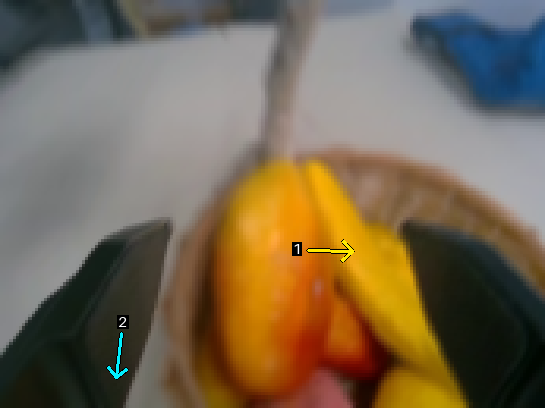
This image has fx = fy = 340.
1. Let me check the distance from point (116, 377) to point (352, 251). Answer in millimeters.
116
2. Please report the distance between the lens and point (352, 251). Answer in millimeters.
157
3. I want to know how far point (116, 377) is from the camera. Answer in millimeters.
64
